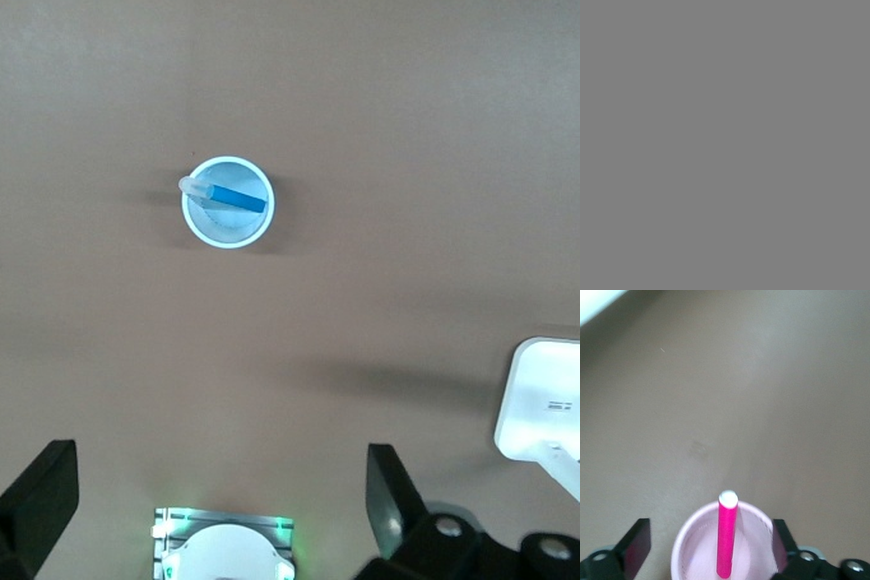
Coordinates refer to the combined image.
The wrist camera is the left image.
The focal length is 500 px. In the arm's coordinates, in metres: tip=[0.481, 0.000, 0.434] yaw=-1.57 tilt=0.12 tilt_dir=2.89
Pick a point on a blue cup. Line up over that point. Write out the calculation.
Blue cup: pixel (226, 230)
Going straight down, the gripper lands at: (257, 241)
Error right in the image ≈ -0.033 m
Error up in the image ≈ 0.018 m
Image right, in the arm's axes = (cos(yaw), sin(yaw)) = (cos(-1.57), sin(-1.57)) = (0.001, -1.000)
Image up, in the arm's axes = (-sin(yaw), cos(yaw)) = (1.000, 0.001)
Move = error right × image right + error up × image up = -0.033 × (0.001, -1.000) + 0.018 × (1.000, 0.001) = (0.018, 0.033) m
New position = tip + move = (0.481, 0.000) + (0.018, 0.033) = (0.499, 0.033) m
Distance to move = √(0.018² + 0.033²) = 0.038 m
Lined up already (within 0.02 m)? 0.038 ≥ 0.02, so no
